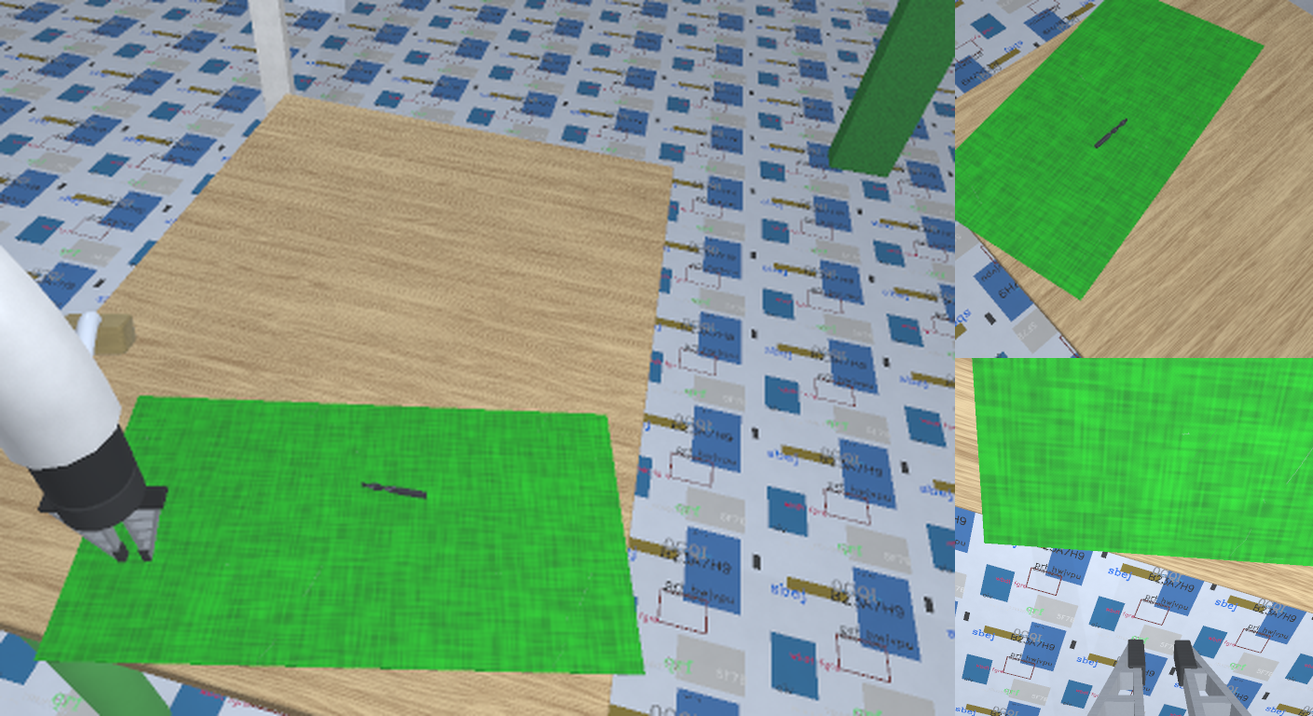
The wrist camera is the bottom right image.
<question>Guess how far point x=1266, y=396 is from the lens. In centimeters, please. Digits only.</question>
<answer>28.0</answer>
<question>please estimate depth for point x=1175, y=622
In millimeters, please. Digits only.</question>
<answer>1372</answer>
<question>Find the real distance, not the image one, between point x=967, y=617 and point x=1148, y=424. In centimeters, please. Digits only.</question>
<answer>127.3</answer>
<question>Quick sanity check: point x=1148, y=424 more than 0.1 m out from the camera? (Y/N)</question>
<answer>Y</answer>
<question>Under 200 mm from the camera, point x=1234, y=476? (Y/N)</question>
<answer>N</answer>
